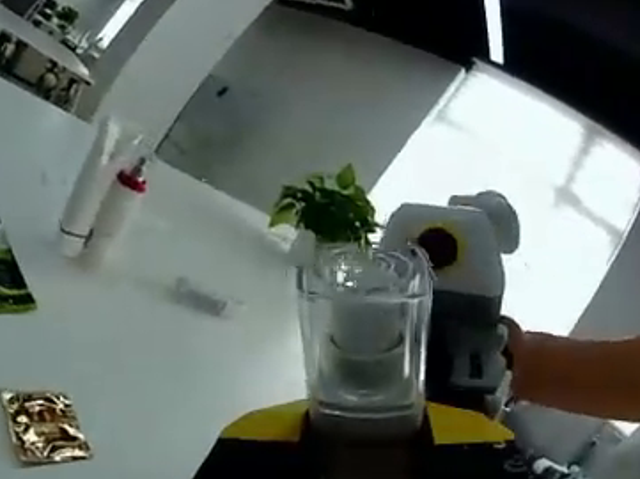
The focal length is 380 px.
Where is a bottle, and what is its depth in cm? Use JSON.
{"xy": [362, 369], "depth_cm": 8.5}
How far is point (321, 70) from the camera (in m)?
3.16
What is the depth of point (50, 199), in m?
0.42
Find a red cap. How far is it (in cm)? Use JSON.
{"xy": [133, 180], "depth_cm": 39.1}
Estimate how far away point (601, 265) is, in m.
2.25
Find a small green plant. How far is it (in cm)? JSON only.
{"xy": [330, 206], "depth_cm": 122.1}
